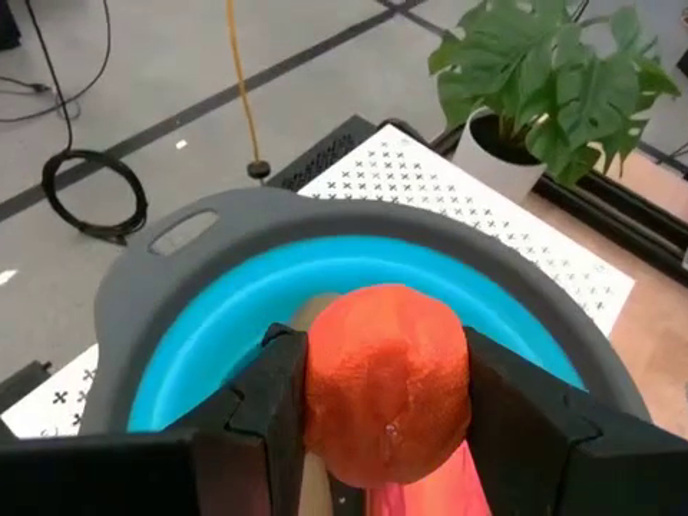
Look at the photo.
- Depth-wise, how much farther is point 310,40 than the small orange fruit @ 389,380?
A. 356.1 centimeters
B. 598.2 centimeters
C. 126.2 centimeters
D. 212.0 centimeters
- D
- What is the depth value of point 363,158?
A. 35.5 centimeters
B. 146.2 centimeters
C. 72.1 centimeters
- A
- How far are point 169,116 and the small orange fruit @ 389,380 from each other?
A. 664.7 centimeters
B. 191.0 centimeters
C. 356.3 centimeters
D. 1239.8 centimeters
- B
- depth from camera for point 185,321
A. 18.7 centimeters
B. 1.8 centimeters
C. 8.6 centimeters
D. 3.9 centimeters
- A
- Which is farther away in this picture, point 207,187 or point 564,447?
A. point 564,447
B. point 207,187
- B
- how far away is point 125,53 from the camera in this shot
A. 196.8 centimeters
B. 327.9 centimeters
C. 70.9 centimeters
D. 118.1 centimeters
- A
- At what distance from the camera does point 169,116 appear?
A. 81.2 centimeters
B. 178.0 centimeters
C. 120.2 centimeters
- B
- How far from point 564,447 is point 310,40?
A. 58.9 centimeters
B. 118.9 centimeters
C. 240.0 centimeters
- C
